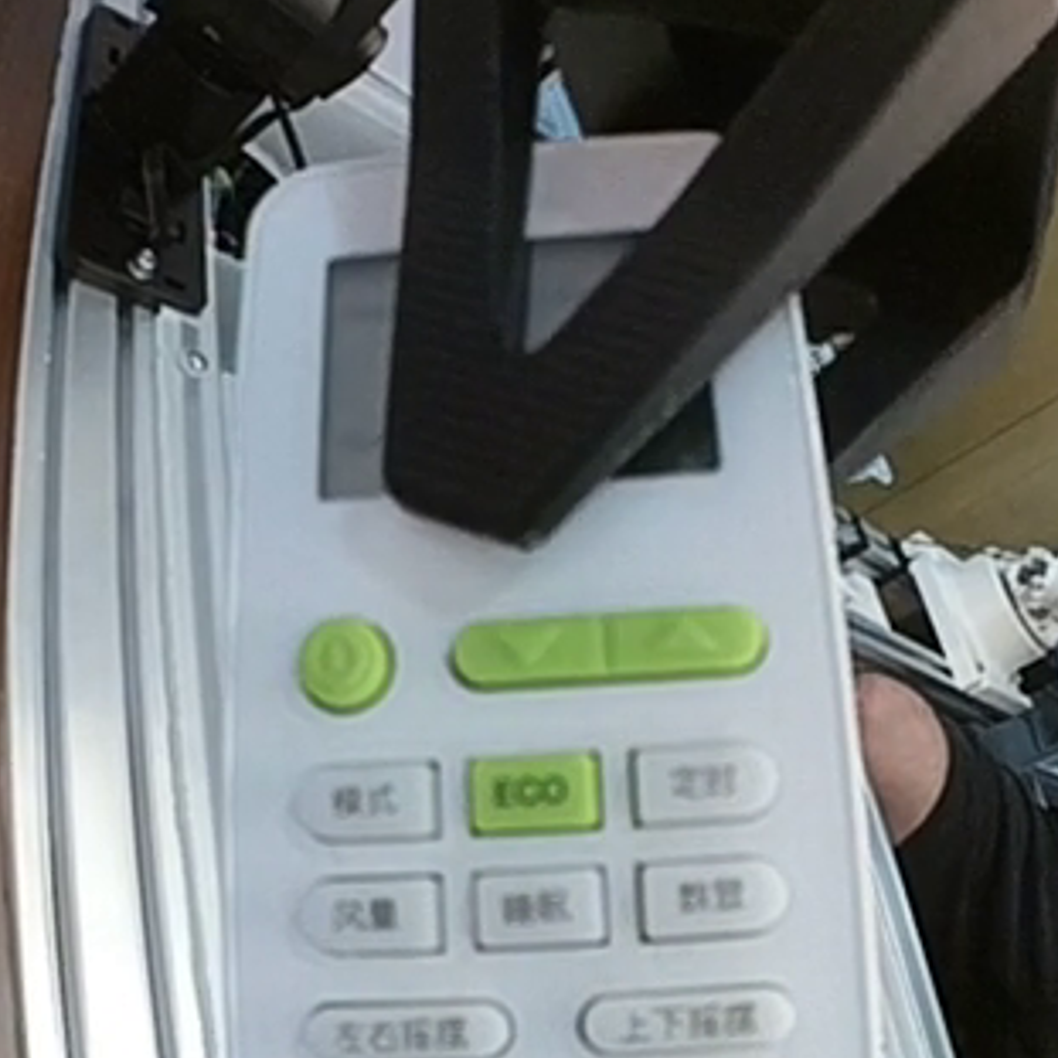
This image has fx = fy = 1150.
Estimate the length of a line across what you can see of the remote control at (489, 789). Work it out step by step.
Actual size ≈ 5.2 cm
Opposite edges: (229, 793), (855, 784)
Size in pixels = √((855 − 229)² + (793 − 784)²) = 626 px
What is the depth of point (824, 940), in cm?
8.7
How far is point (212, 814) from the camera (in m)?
0.350
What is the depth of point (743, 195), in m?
0.089
